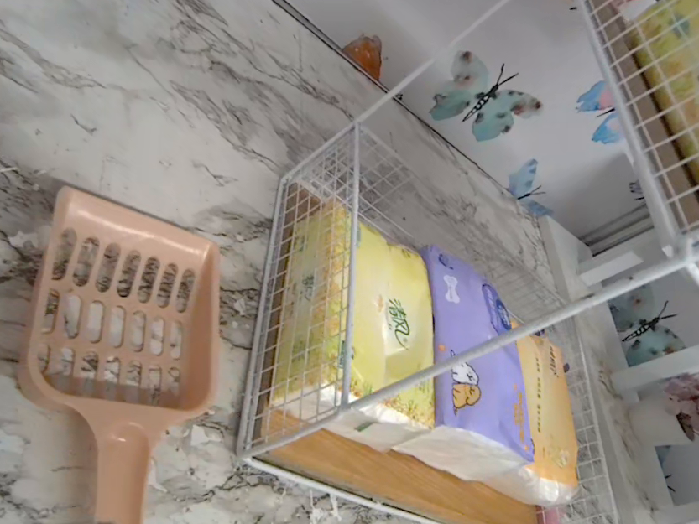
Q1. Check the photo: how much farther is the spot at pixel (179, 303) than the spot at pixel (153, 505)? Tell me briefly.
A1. Around 49 mm, I think.

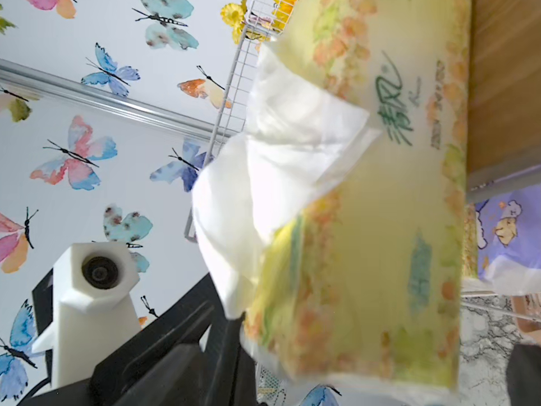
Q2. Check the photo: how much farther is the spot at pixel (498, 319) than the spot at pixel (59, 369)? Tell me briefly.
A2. Around 362 mm, I think.

